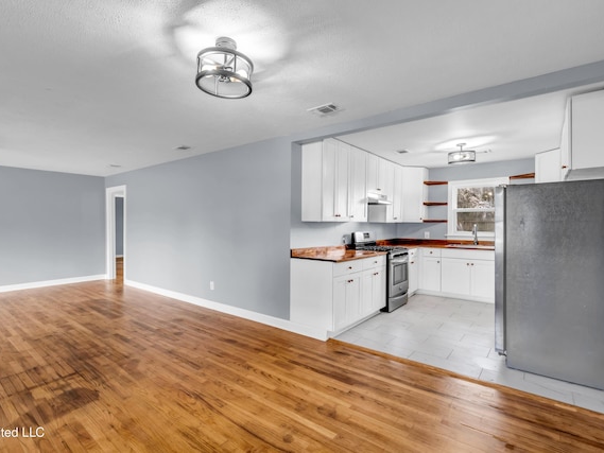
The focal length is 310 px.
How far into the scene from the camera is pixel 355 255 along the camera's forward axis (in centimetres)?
421

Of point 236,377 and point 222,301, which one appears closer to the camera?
point 236,377

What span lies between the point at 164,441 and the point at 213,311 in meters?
2.87

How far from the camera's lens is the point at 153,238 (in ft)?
19.7

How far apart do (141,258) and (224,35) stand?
5557 millimetres

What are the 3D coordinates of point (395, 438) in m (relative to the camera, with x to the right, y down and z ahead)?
(0.59, 1.36, 1.97)

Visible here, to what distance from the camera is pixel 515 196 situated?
2987mm

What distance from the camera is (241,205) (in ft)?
14.7

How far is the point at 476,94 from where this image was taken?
2730 mm

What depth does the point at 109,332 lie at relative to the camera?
375 cm

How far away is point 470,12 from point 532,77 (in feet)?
3.82

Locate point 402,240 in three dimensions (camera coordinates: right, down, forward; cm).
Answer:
(219, 30, 676)

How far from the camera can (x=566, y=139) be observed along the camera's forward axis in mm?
2901

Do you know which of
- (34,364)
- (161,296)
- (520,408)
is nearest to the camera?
(520,408)

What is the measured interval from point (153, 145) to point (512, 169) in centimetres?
610

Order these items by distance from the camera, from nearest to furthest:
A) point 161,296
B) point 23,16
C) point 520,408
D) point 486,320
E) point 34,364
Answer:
point 23,16 → point 520,408 → point 34,364 → point 486,320 → point 161,296

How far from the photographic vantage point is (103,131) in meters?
3.75

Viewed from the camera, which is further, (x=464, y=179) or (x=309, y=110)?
(x=464, y=179)

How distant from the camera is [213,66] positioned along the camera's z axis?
6.20 ft

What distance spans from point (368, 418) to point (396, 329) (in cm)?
194

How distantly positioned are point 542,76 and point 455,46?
3.09 feet

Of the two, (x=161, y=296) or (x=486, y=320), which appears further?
(x=161, y=296)

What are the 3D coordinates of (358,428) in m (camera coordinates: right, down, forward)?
(0.37, 1.35, 2.06)
